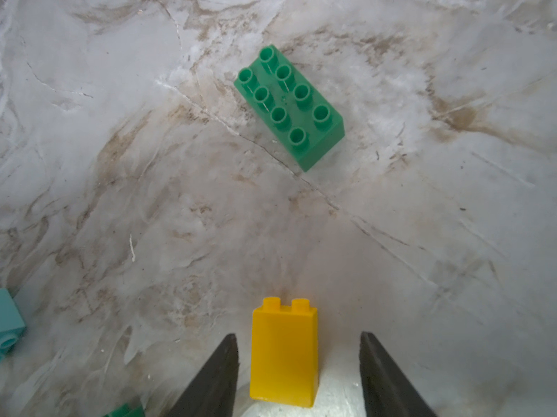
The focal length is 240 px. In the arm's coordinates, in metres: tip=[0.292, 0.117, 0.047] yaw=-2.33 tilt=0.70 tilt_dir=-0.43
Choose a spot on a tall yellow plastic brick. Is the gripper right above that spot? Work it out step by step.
Tall yellow plastic brick: at (284, 374)
Spot straight below the gripper: (312, 332)
Offset right in the image ≈ -0.015 m
Offset up in the image ≈ -0.018 m
Image right, in the arm's axes = (cos(yaw), sin(yaw)) = (cos(-2.33), sin(-2.33)) = (-0.688, -0.725)
Image up, in the arm's axes = (-sin(yaw), cos(yaw)) = (0.725, -0.688)
Move = offset right × image right + offset up × image up = -0.015 × (-0.688, -0.725) + (-0.018) × (0.725, -0.688) = (-0.003, 0.023) m
Goal = tip + move = (0.292, 0.117) + (-0.003, 0.023) = (0.289, 0.140) m
Distance to move = √((-0.003)² + 0.023²) = 0.023 m
Lined up (within 0.02 m)? 0.023 ≥ 0.02, so no
